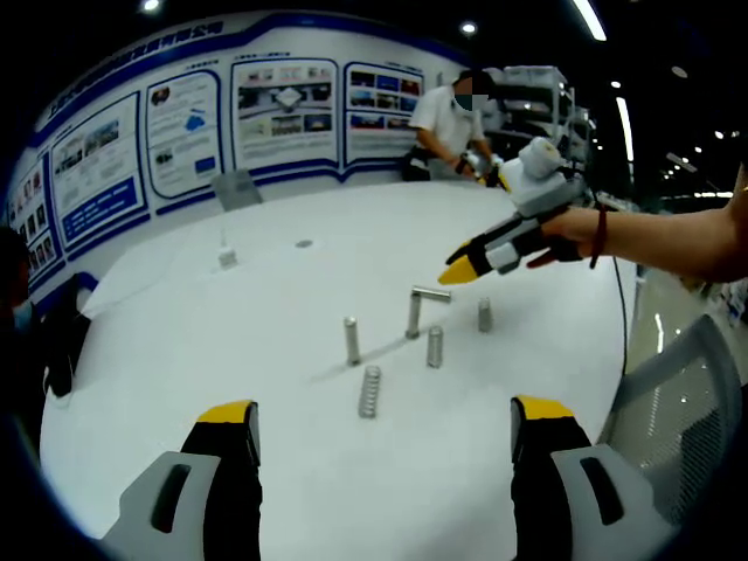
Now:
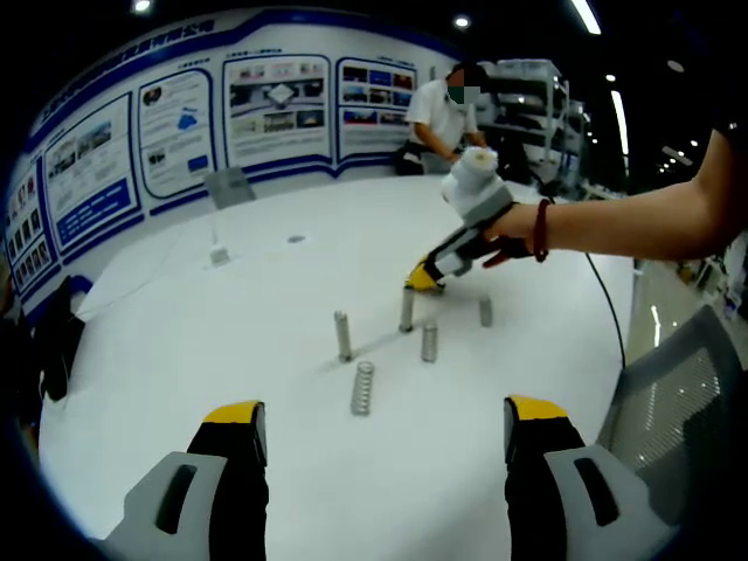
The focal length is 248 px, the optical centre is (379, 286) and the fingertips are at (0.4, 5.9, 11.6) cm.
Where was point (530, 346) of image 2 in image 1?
[535, 352]
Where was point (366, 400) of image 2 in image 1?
[373, 403]
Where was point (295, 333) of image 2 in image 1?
[303, 338]
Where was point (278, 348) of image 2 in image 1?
[286, 352]
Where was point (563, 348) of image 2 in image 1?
[568, 354]
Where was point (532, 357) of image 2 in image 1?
[537, 362]
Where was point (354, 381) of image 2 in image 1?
[362, 385]
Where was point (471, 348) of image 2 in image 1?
[477, 354]
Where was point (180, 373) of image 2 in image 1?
[186, 374]
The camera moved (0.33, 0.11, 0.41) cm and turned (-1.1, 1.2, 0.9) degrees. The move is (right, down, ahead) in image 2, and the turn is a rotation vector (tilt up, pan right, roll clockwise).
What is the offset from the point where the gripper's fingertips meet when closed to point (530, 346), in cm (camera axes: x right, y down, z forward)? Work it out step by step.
Match in image 1: (535, 352)
Lens distortion: too large to triangulate
Depth by eye: about 25.3 cm
Right of the camera: about 18.1 cm
Down from the camera: about 7.3 cm
From the fingertips = (right, down, depth) - fingertips = (18.1, 7.3, 25.3) - (0.4, 5.9, 11.6) = (17.7, 1.4, 13.7) cm
Is that point where the fingertips would close? no
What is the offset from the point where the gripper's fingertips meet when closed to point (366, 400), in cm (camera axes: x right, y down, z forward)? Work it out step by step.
Match in image 1: (373, 403)
Lens distortion: small
Without the rotation = (373, 403) rotated by (1.1, -1.2, -0.9) degrees = (370, 397)
Disparity in x = 370 - 366 = 4 px, too small to triangulate
Depth by eye: about 20.5 cm
Right of the camera: about -1.2 cm
Down from the camera: about 10.2 cm
From the fingertips = (right, down, depth) - fingertips = (-1.2, 10.2, 20.5) - (0.4, 5.9, 11.6) = (-1.6, 4.3, 8.9) cm
Is that point where the fingertips would close? no
